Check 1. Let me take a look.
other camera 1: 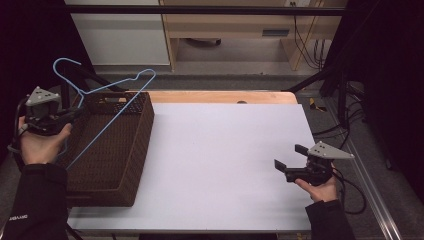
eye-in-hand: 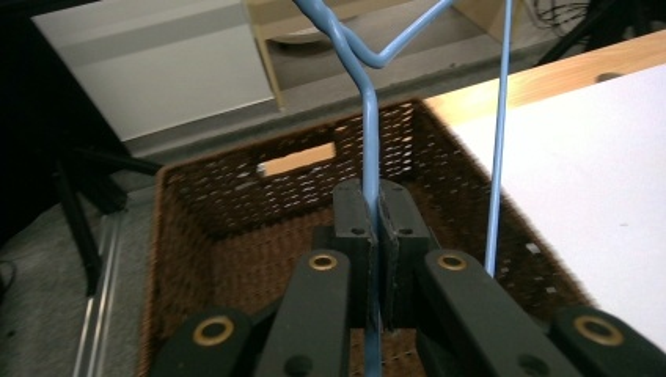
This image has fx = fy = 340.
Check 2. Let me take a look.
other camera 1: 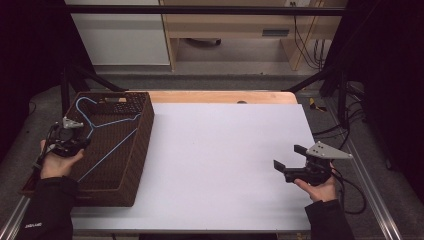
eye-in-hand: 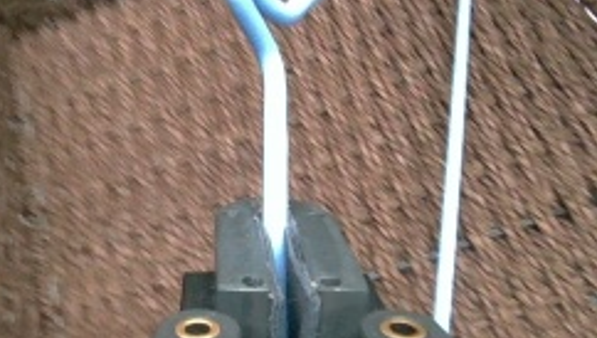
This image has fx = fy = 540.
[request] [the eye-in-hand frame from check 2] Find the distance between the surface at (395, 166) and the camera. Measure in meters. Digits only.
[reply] 0.223
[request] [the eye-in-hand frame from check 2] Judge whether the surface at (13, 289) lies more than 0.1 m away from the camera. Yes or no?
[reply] yes
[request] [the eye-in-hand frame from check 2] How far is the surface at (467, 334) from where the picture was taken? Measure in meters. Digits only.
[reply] 0.193
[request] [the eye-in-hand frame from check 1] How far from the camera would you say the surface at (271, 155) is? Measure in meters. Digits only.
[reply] 0.333
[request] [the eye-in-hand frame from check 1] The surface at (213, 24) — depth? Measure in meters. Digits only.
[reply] 1.207
